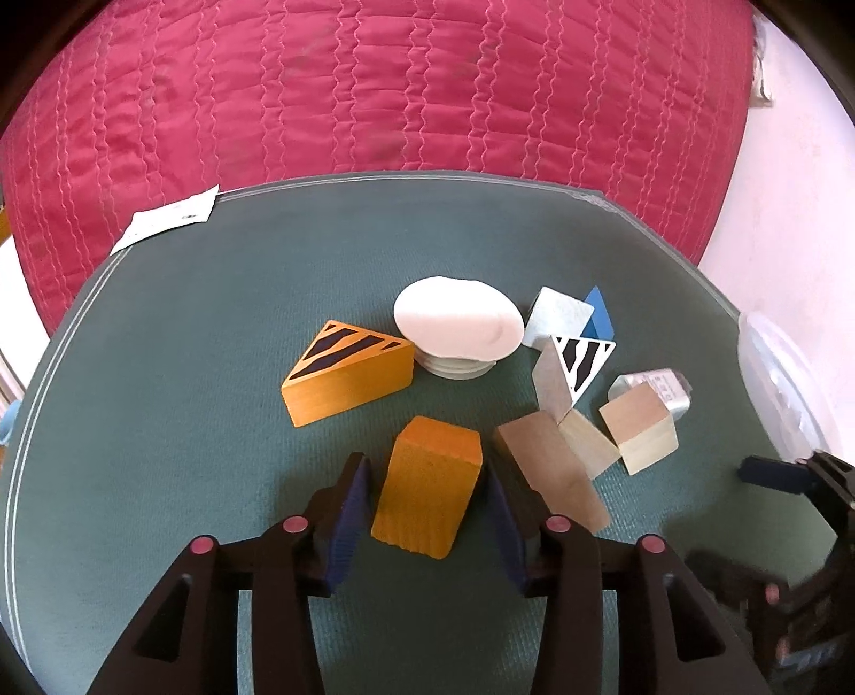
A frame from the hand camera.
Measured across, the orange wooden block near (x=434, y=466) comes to 3cm.
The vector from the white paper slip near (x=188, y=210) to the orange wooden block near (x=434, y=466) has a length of 42cm.
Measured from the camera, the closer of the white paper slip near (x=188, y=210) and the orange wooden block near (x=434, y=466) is the orange wooden block.
